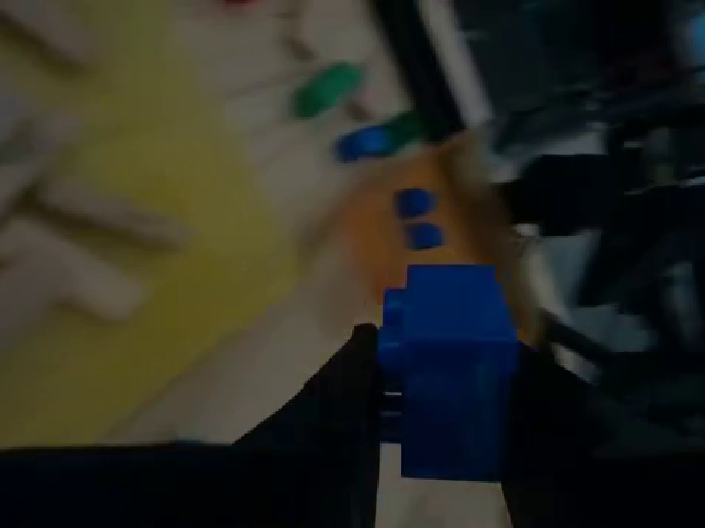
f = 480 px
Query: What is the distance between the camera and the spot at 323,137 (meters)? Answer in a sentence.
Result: The spot at 323,137 sits 0.432 meters from the camera.
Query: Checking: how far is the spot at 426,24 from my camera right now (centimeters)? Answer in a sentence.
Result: From where the picture was taken, the spot at 426,24 is about 57.2 centimeters away.
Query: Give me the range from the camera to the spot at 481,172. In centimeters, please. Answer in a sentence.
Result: The z-distance from the camera to the spot at 481,172 is 53.5 centimeters.
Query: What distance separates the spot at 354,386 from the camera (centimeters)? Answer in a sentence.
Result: The depth of the spot at 354,386 is 7.4 centimeters.
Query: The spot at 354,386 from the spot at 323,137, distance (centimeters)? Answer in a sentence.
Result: A string stretched from the spot at 354,386 to the spot at 323,137 would measure 38.3 centimeters.
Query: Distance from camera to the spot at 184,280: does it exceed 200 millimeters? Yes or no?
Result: yes
